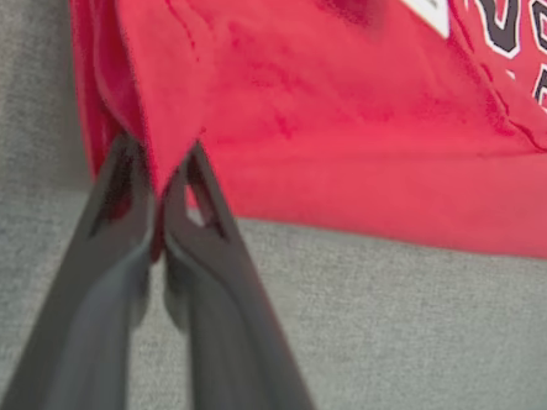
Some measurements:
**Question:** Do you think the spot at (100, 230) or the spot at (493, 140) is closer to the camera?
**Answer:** The spot at (100, 230).

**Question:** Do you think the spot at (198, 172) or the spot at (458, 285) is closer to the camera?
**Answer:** The spot at (198, 172).

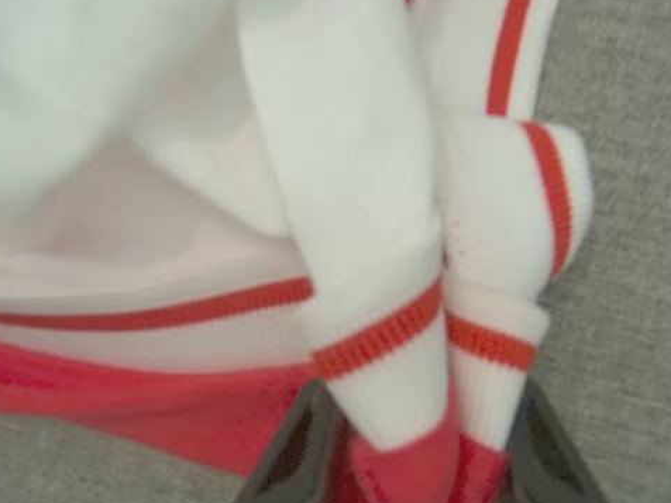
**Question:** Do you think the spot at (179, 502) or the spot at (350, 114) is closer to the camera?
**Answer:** The spot at (350, 114).

